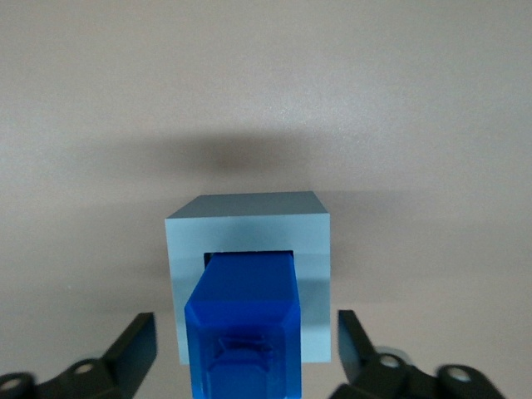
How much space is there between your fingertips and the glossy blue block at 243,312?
Around 33 mm, I'd say.
